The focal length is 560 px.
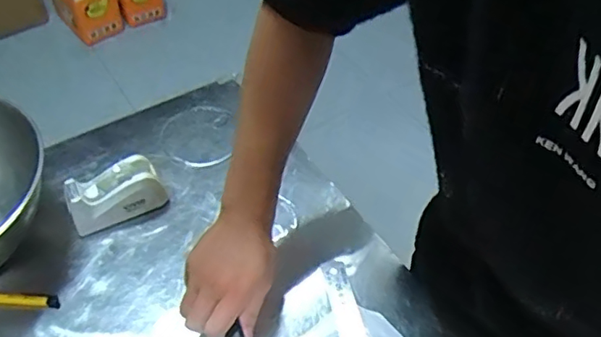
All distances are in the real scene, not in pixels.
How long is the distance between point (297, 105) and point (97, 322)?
32.8cm

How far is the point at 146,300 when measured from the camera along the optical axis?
0.651 meters

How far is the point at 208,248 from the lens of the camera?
0.581 m

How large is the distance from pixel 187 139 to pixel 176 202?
113 mm

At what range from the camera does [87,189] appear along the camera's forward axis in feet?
2.143

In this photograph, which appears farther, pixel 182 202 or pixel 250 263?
pixel 182 202

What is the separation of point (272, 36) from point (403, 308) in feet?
1.118

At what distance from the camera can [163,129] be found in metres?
0.798

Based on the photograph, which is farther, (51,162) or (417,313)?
(51,162)

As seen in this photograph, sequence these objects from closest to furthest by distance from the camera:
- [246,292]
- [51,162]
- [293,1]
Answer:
1. [293,1]
2. [246,292]
3. [51,162]

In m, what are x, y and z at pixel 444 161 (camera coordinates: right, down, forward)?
(0.116, -0.006, 0.448)

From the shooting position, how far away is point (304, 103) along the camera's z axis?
1.906ft

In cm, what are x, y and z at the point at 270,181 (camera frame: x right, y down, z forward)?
(-3.1, 1.3, 58.0)

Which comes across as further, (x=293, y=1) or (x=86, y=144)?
(x=86, y=144)

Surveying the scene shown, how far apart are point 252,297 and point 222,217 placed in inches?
3.48

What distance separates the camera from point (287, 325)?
0.613m

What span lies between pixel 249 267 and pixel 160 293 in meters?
0.162

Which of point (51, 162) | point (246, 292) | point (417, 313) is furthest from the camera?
point (51, 162)

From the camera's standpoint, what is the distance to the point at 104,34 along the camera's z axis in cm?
221.4

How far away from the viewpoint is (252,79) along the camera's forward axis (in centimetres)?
55.3

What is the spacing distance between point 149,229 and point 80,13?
1760 mm

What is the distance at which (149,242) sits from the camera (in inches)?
26.86

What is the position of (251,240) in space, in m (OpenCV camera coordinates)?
(-0.050, 0.073, 0.565)
